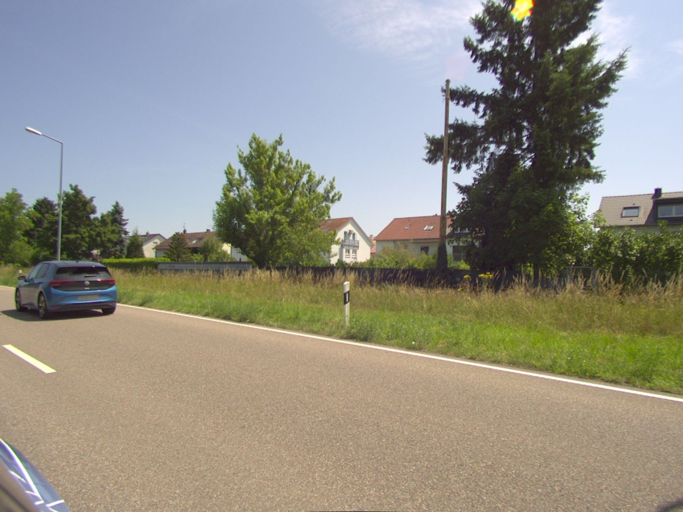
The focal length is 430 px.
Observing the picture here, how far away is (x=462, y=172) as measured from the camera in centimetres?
2196

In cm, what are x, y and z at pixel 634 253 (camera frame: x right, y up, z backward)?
(1059, 9, -1497)

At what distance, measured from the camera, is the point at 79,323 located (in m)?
10.9

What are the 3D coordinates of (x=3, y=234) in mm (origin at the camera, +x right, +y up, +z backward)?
(-51773, 3274, -67447)

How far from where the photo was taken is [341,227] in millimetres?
67311

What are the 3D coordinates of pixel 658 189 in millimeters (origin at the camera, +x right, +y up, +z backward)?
(32876, 6719, -42870)

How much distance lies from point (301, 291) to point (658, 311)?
1138 centimetres

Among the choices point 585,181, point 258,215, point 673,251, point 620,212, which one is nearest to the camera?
point 673,251

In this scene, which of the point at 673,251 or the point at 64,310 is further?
the point at 673,251

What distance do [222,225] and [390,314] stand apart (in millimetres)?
21700

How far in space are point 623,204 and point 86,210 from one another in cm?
5840

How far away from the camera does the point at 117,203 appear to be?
76099mm

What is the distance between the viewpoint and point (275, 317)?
36.8 feet

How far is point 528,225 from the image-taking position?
17214 millimetres

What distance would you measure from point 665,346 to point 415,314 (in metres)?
5.84

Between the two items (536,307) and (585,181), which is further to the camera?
(585,181)

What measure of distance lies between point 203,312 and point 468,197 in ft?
50.7

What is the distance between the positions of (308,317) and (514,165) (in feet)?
42.4

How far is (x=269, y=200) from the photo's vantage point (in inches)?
1184

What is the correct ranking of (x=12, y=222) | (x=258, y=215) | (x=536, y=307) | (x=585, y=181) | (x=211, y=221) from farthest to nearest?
(x=12, y=222) > (x=211, y=221) > (x=258, y=215) > (x=585, y=181) > (x=536, y=307)

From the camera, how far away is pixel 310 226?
111 ft

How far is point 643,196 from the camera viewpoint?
1725 inches
